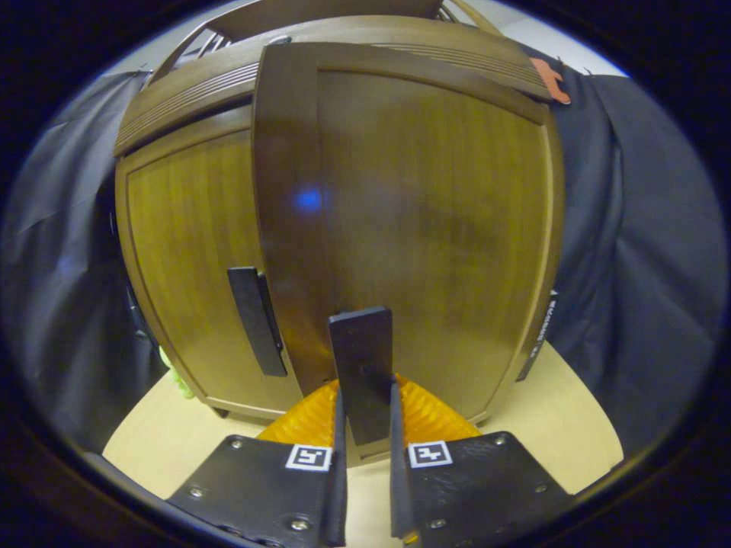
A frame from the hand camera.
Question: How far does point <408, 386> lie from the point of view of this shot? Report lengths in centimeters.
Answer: approx. 12.3 centimeters

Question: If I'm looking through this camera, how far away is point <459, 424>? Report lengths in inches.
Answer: approx. 3.1 inches

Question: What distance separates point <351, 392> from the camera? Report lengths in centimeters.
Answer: approx. 11.7 centimeters

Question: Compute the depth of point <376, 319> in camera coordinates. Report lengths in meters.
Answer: approx. 0.112 meters

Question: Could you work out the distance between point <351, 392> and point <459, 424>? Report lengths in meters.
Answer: approx. 0.061 meters

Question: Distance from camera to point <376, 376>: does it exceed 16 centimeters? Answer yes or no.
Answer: no

